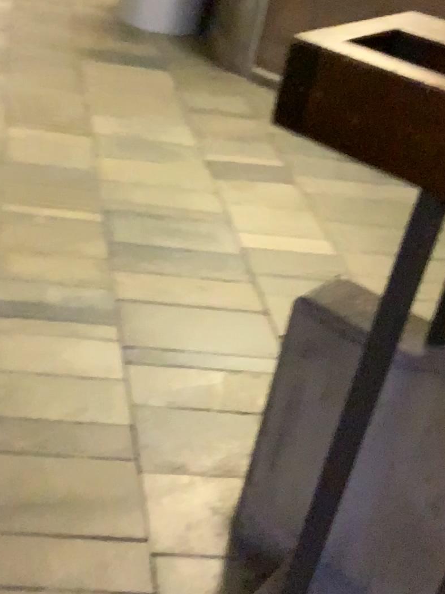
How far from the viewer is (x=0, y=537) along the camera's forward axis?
1.54 metres

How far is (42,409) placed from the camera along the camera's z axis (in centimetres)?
186

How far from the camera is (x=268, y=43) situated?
13.2 feet

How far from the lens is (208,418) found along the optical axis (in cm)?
195

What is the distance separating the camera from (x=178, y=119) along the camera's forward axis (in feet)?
11.6

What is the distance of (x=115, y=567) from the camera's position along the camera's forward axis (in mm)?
1549

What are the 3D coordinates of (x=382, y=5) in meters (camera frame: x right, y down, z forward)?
(0.65, -1.18, 3.69)

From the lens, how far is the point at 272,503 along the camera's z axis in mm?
1580

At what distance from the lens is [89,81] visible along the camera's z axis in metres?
3.70

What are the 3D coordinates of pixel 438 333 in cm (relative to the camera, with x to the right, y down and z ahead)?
(32, 5, 139)

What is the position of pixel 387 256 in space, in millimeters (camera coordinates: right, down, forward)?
(498, -124, 2808)

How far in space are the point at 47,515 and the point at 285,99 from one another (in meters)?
0.89

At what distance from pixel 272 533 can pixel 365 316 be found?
0.42m

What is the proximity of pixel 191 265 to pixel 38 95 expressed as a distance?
1.32 meters

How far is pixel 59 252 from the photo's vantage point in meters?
2.42
